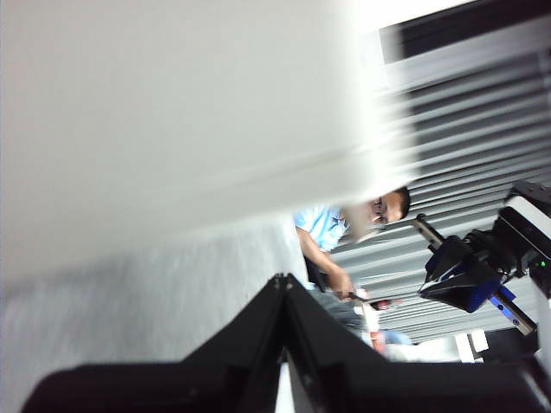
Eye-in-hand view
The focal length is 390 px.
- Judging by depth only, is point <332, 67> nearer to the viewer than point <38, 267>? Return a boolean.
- true
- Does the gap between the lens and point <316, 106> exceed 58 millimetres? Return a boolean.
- true
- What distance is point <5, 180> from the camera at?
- 153 millimetres
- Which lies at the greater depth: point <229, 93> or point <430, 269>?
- point <430, 269>
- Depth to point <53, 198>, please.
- 152 millimetres
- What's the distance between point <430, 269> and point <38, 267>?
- 389 millimetres
